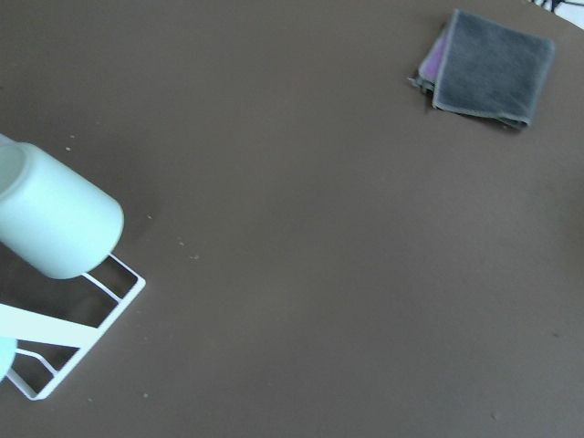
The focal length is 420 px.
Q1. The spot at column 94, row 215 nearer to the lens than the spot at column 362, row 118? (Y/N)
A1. Y

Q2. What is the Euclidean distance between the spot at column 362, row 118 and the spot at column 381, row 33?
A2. 10.2 cm

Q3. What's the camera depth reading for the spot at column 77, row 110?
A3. 41.7 cm

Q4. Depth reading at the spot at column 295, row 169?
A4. 41.0 cm

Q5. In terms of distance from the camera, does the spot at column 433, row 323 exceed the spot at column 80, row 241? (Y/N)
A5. Y

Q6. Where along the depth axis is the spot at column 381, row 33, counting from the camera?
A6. 44.8 cm

